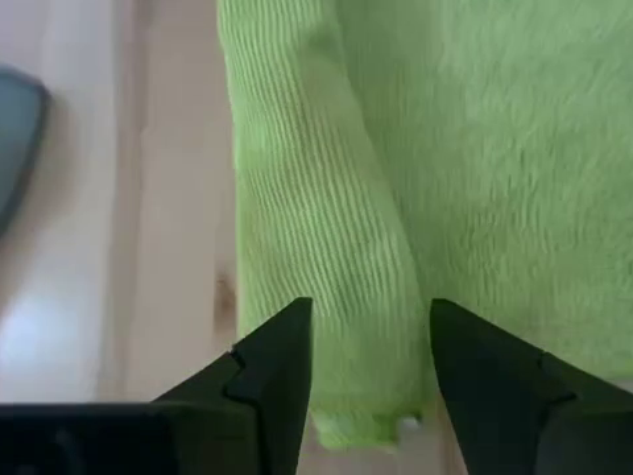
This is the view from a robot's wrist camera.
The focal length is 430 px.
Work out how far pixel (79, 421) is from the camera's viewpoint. Roughly 1.4 in
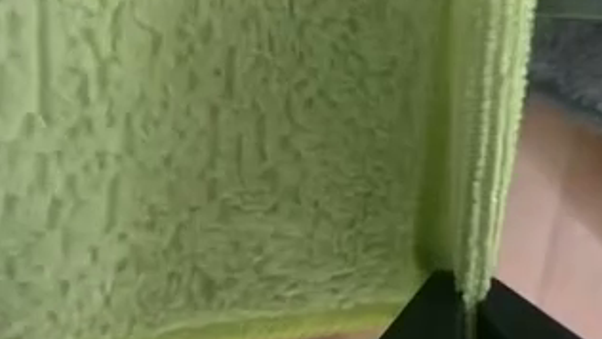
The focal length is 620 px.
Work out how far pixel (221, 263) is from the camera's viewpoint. Roughly 4.6 in
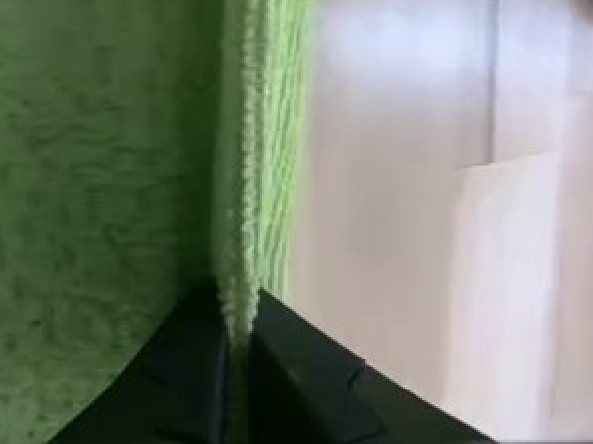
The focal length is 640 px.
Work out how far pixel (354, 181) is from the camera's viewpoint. Roughly 5.1 in
